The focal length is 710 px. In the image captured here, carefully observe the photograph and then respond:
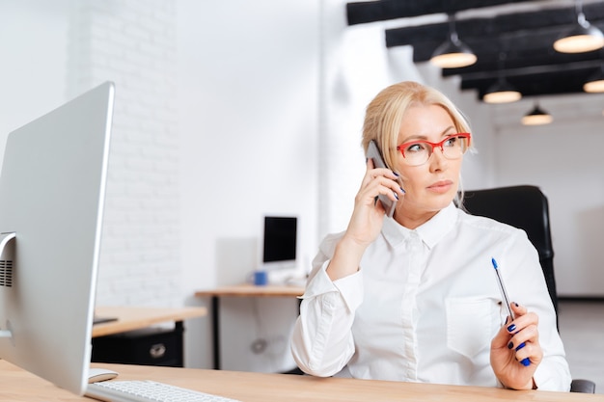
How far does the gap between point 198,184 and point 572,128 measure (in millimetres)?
8646

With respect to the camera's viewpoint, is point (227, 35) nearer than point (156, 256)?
No

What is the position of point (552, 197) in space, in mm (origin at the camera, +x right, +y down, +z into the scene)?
(4110, -63, 11641)

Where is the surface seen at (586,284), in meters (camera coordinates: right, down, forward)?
(4.55, 1.34, 11.36)

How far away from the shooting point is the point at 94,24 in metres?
3.84

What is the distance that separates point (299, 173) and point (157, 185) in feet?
6.64

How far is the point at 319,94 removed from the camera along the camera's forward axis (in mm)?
6473

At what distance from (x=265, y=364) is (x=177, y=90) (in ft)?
7.59

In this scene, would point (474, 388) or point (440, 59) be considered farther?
point (440, 59)

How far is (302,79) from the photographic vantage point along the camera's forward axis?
619 cm

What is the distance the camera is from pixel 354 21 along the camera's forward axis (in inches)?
277

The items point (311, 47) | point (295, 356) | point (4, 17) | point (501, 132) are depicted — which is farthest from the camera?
point (501, 132)

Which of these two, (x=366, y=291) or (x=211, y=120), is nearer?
(x=366, y=291)

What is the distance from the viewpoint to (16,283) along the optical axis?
111 cm

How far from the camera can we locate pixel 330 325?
146cm

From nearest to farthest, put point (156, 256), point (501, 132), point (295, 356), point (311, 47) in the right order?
1. point (295, 356)
2. point (156, 256)
3. point (311, 47)
4. point (501, 132)

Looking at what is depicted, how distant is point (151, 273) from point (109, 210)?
54cm

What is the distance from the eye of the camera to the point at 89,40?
381 cm

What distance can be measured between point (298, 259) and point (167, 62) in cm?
228

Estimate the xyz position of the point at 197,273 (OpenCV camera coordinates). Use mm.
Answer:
(-706, 488, 4781)

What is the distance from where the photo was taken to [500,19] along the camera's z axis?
25.4ft

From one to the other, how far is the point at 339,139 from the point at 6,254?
566 centimetres

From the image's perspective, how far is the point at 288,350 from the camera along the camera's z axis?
5.82 m
